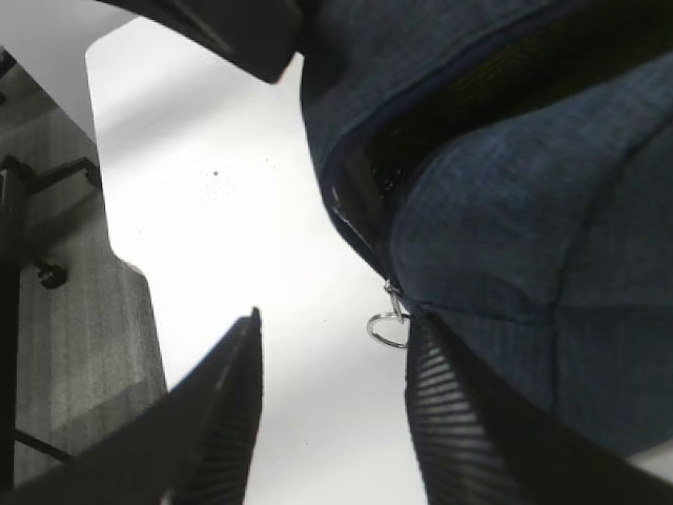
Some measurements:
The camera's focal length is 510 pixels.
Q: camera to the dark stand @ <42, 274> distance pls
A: Roughly 73in from the viewpoint.
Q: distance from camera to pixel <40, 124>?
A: Roughly 102in.
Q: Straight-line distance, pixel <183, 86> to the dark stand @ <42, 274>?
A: They're about 63in apart.
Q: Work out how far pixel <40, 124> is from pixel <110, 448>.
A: ~116in
